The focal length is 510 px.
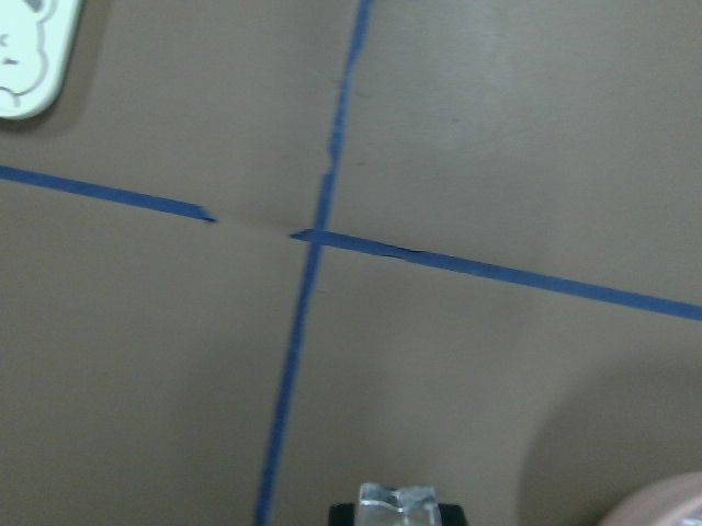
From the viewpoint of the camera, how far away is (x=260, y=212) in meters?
0.362

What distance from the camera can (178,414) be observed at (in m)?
0.354

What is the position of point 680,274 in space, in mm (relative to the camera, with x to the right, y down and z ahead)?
(224, 9, 346)

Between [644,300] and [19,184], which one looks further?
[19,184]

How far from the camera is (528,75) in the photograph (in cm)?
36.1

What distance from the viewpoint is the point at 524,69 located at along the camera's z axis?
36.1 cm

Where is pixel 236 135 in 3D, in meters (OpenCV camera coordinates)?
(-0.084, -0.091, 0.367)

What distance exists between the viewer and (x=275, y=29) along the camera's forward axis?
37.2cm

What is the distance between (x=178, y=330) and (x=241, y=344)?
1.84 inches

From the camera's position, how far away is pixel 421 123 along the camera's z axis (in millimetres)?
361

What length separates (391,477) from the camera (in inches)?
13.54

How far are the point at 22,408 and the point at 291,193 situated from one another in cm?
24.5

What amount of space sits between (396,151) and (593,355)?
195 millimetres

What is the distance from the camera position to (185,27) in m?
0.375

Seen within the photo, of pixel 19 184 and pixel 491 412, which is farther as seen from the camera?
pixel 19 184

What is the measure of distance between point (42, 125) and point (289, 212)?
19.6 centimetres

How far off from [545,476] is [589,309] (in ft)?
0.381

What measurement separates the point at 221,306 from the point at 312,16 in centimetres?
22.1

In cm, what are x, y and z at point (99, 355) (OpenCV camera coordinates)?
(-18.0, 6.7, 36.0)

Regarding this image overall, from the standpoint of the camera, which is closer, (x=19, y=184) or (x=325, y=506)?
(x=325, y=506)

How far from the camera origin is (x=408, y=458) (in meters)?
0.344
